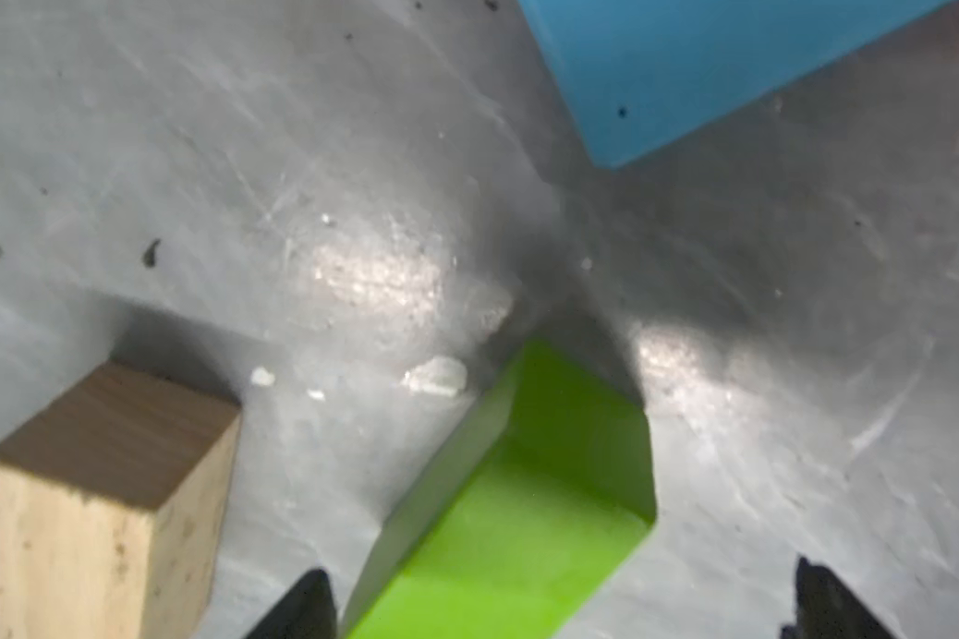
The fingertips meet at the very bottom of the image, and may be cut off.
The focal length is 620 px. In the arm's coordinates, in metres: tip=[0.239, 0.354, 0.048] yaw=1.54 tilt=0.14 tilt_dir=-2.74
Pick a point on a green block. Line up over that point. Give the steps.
Green block: pixel (499, 544)
Where the gripper would land: (544, 565)
Gap right in the image ≈ -0.007 m
Gap up in the image ≈ 0.004 m
Image right, in the arm's axes = (cos(yaw), sin(yaw)) = (cos(1.54), sin(1.54)) = (0.031, 1.000)
Image up, in the arm's axes = (-sin(yaw), cos(yaw)) = (-1.000, 0.031)
Move = gap right × image right + gap up × image up = -0.007 × (0.031, 1.000) + 0.004 × (-1.000, 0.031) = (-0.004, -0.007) m
Target = tip + move = (0.239, 0.354) + (-0.004, -0.007) = (0.235, 0.347) m
Length of the move = √((-0.004)² + (-0.007)²) = 0.008 m
Lined up before moving (within 0.02 m)? 0.008 < 0.02, so yes
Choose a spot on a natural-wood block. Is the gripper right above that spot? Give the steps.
Natural-wood block: pixel (97, 544)
Where the gripper would land: (544, 565)
Gap right in the image ≈ -0.077 m
Gap up in the image ≈ -0.001 m
Image right, in the arm's axes = (cos(yaw), sin(yaw)) = (cos(1.54), sin(1.54)) = (0.031, 1.000)
Image up, in the arm's axes = (-sin(yaw), cos(yaw)) = (-1.000, 0.031)
Move = gap right × image right + gap up × image up = -0.077 × (0.031, 1.000) + (-0.001) × (-1.000, 0.031) = (-0.001, -0.077) m
Target = tip + move = (0.239, 0.354) + (-0.001, -0.077) = (0.238, 0.277) m
Length of the move = √((-0.001)² + (-0.077)²) = 0.077 m
Lined up (within 0.02 m)? 0.077 ≥ 0.02, so no
